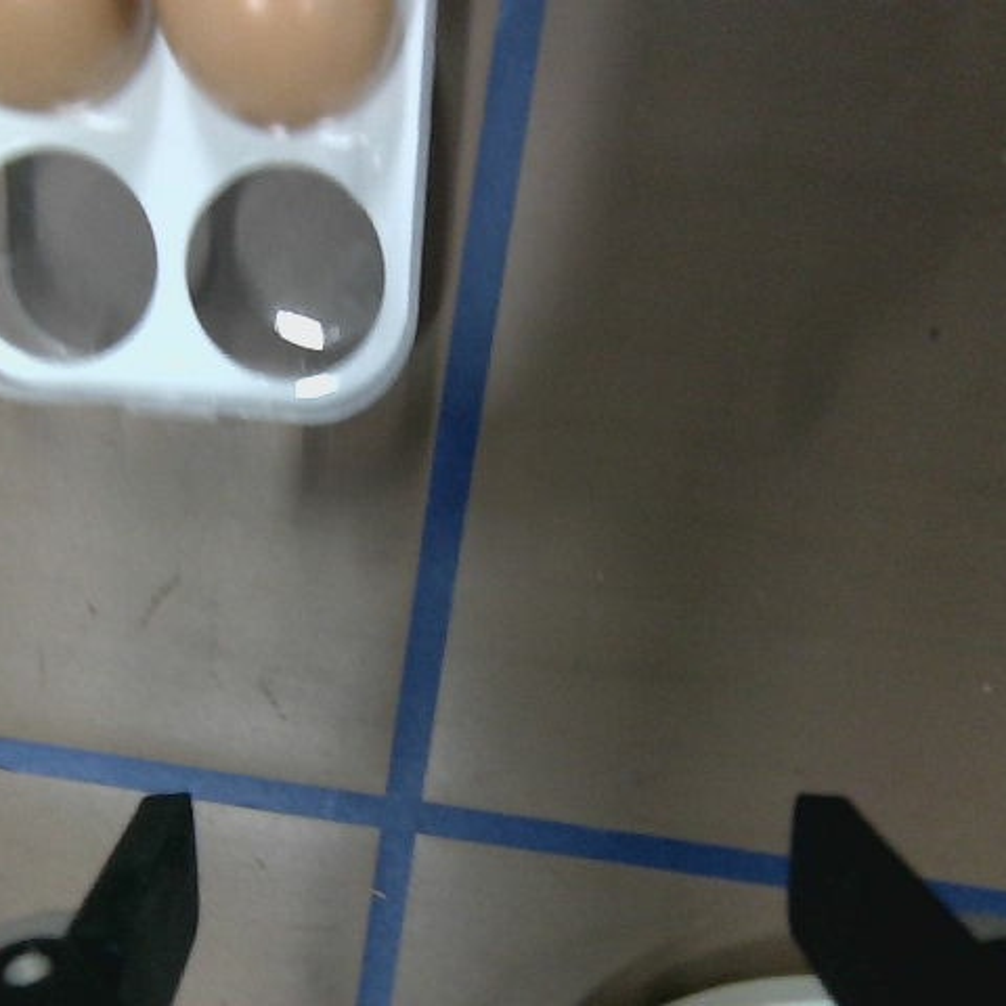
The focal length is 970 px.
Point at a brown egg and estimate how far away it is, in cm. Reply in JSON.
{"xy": [290, 63], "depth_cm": 15.9}
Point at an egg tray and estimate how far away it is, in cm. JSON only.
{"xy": [263, 250], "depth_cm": 21.6}
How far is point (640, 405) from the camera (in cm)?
22.6
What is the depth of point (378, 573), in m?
0.24
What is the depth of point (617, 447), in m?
0.23
